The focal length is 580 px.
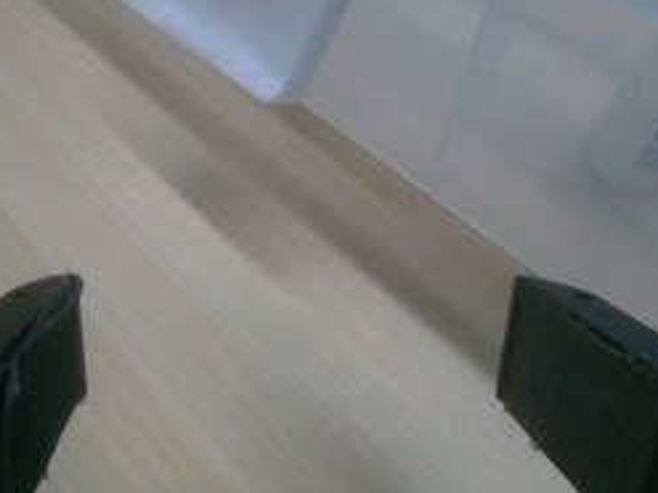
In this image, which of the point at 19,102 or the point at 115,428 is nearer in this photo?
the point at 115,428

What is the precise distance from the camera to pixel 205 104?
212 mm

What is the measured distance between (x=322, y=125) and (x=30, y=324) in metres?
0.150

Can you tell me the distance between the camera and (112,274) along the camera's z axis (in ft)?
0.582

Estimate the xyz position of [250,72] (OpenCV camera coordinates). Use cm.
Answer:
(-2.0, -4.4, 14.7)

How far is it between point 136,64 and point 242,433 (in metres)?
0.148

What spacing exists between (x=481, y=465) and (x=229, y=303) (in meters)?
0.083

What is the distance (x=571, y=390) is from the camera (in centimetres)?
8.8

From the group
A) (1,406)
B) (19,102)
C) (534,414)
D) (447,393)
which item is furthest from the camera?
(19,102)

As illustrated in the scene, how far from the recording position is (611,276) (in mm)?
185

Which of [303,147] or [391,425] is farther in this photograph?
[303,147]

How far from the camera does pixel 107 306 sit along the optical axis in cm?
17.2

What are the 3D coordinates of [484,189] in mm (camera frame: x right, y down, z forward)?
(49, -18, 198)

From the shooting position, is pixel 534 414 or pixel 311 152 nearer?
pixel 534 414

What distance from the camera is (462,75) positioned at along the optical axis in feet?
0.727

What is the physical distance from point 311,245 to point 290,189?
0.88 inches

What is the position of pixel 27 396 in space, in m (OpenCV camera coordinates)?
(-0.039, 0.019, 0.068)

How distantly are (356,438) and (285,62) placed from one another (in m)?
0.101

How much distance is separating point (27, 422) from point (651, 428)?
0.251 ft

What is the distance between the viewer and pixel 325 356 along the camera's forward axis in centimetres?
16.8

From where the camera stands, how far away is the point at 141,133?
0.671ft

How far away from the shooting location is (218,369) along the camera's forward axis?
0.541 ft

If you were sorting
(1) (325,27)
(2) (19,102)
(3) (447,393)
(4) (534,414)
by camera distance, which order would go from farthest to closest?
(2) (19,102), (3) (447,393), (1) (325,27), (4) (534,414)
